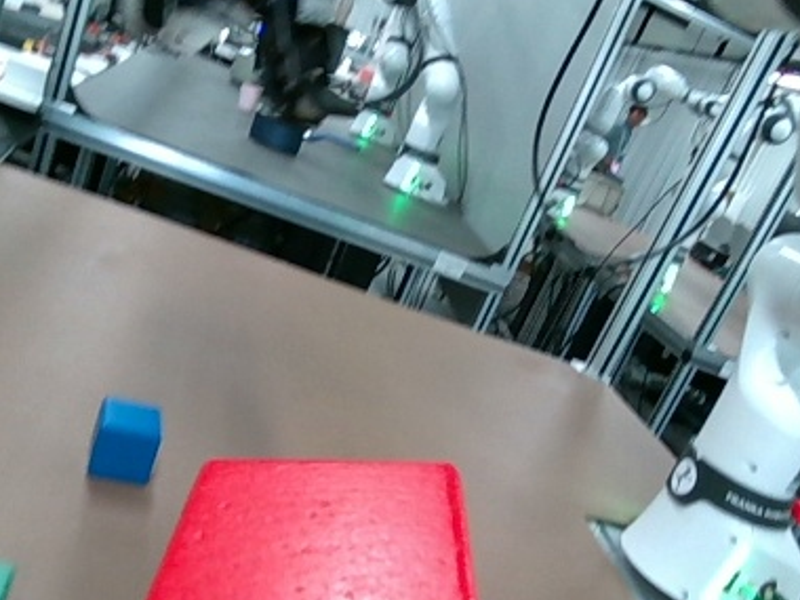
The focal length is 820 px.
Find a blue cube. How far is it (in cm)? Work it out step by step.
Location: (127, 436)
Opposite edges: (119, 481), (134, 403)
Span in the image = √((134 - 119)² + (481 - 403)²) = 79 px
Real span ≈ 6.6 cm
Depth = focal length × real span / span in the image = 820 × 6.6 / 79 = 68.5 cm
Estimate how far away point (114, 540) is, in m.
0.61
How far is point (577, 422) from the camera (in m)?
1.30
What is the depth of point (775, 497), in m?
0.83
